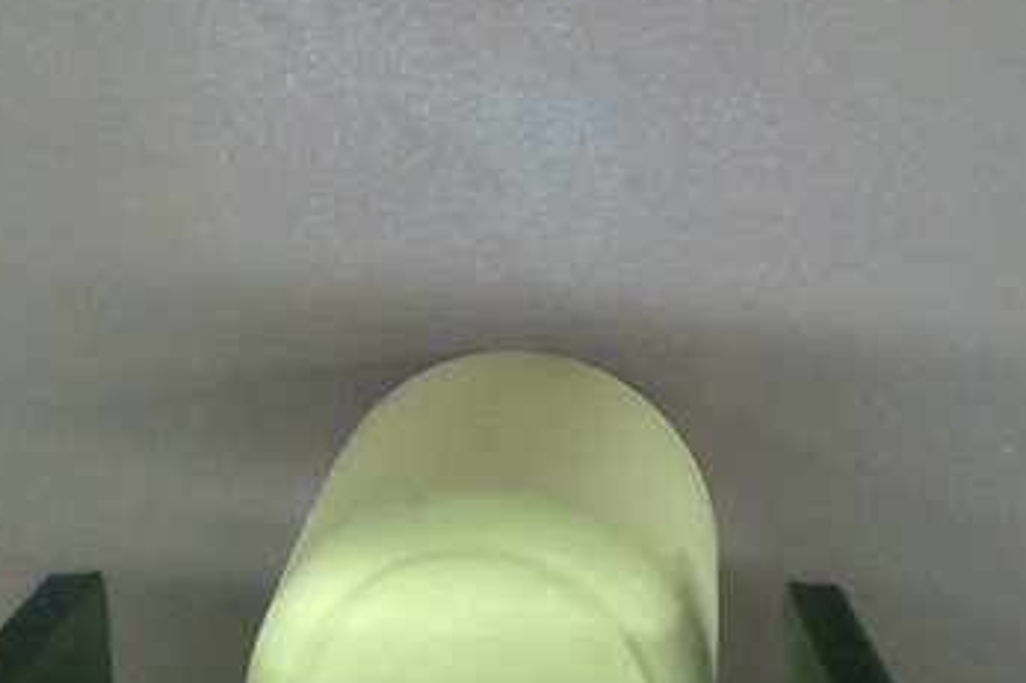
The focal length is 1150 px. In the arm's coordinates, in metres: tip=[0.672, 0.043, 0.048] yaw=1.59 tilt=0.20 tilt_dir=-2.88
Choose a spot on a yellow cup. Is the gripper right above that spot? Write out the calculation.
Yellow cup: pixel (480, 672)
Spot straight below the gripper: (455, 613)
Error right in the picture ≈ 0.007 m
Error up in the picture ≈ 0.003 m
Picture right, in the arm's axes = (cos(yaw), sin(yaw)) = (cos(1.59), sin(1.59)) = (-0.019, 1.000)
Picture up, in the arm's axes = (-sin(yaw), cos(yaw)) = (-1.000, -0.019)
Move = error right × picture right + error up × picture up = 0.007 × (-0.019, 1.000) + 0.003 × (-1.000, -0.019) = (-0.003, 0.007) m
Target = tip + move = (0.672, 0.043) + (-0.003, 0.007) = (0.669, 0.050) m
Length of the move = √((-0.003)² + 0.007²) = 0.008 m
Lined up (within 0.02 m)? 0.008 < 0.02, so yes
